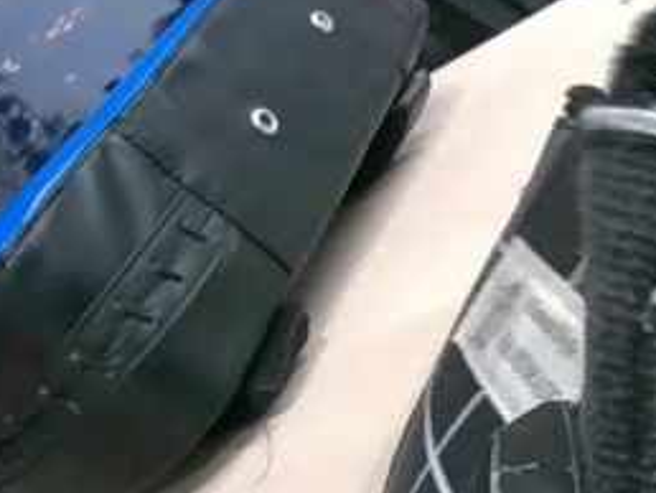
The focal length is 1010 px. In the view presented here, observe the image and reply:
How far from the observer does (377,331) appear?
427 millimetres

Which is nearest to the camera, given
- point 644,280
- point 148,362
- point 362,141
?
point 644,280

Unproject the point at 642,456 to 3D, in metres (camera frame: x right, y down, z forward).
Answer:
(0.021, 0.014, 0.066)

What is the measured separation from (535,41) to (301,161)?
28.0cm

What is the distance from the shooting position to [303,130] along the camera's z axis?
0.477 metres

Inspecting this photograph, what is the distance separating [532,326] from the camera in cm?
13.9

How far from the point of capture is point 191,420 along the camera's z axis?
0.397m

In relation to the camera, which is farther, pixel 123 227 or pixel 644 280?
pixel 123 227

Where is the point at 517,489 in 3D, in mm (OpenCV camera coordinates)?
(13, 17, 69)

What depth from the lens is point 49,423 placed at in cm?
40.6

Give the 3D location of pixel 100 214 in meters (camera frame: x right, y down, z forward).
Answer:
(-0.082, -0.010, 0.395)

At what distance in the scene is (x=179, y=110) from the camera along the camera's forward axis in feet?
1.439

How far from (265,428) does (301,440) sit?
1.72 inches

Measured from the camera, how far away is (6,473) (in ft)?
1.441

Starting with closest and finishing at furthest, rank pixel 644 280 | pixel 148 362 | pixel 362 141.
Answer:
pixel 644 280 → pixel 148 362 → pixel 362 141

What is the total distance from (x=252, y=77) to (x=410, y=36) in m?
0.130

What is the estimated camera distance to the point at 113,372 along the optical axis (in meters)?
0.387

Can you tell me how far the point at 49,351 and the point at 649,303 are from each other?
34.5cm

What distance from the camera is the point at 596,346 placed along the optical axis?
0.217 feet

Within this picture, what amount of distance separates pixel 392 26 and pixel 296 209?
6.29 inches

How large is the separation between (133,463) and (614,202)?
368 millimetres

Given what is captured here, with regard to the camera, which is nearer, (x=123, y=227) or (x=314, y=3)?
(x=123, y=227)
